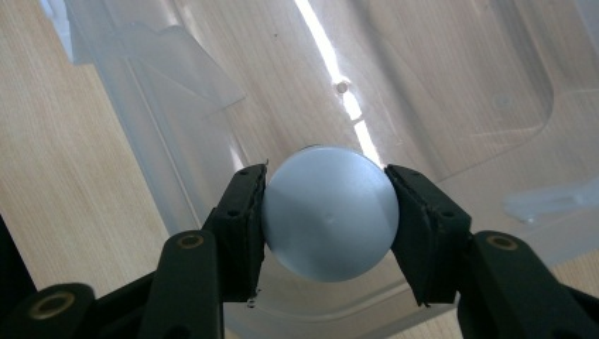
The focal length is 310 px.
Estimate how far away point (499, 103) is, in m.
0.174
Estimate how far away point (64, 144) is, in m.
0.184
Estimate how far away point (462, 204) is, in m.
0.175
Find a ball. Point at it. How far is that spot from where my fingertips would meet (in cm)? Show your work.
Where the fingertips would meet: at (323, 187), depth ≈ 11.2 cm
Ball: at (328, 212), depth ≈ 8.2 cm
Ahead = object depth − fingertip depth = 8.2 − 11.2 = -3.0 cm
Right of the fingertips ≈ -0.1 cm
Down from the fingertips ≈ 0.5 cm
Total distance = √(ahead² + right² + down²) = √((-3.0)² + (-0.1)² + 0.5²) = 3.0 cm
